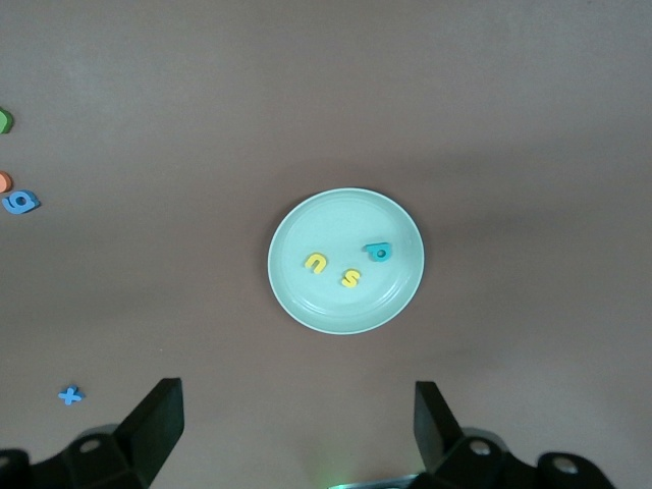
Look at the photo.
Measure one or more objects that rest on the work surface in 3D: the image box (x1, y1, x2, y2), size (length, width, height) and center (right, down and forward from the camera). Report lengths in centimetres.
turquoise plate: [268, 188, 424, 334], [19.4, 19.0, 1.9], [2.5, 2.5, 51.2] cm

